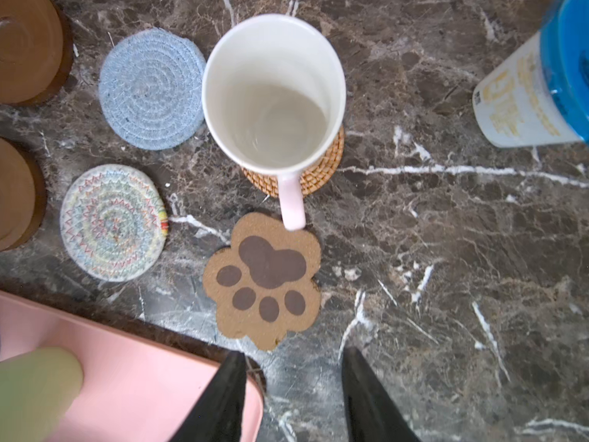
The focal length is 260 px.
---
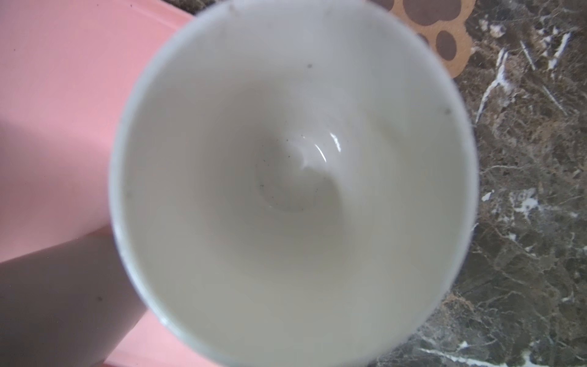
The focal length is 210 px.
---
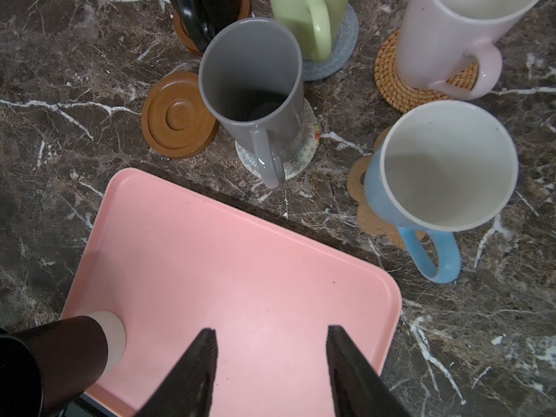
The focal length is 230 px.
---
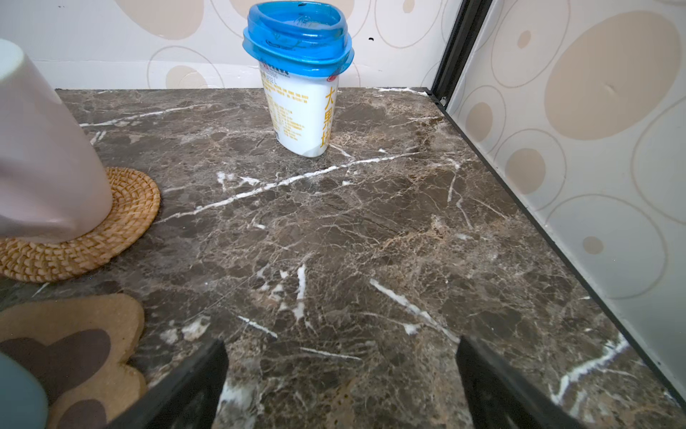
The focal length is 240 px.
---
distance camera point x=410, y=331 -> Approximately 16.8 cm.
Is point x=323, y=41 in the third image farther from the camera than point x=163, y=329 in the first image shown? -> No.
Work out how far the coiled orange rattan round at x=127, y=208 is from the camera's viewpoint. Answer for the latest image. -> Approximately 20.1 cm.
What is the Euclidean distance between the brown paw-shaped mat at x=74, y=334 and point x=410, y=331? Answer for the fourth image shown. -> Approximately 21.0 cm.
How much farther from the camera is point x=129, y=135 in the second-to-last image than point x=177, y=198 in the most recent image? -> 10.5 cm.
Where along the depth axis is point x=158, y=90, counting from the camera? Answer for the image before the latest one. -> Approximately 31.1 cm.
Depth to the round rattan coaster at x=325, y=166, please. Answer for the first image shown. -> Approximately 24.8 cm.
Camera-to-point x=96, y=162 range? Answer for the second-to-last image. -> Approximately 32.8 cm.
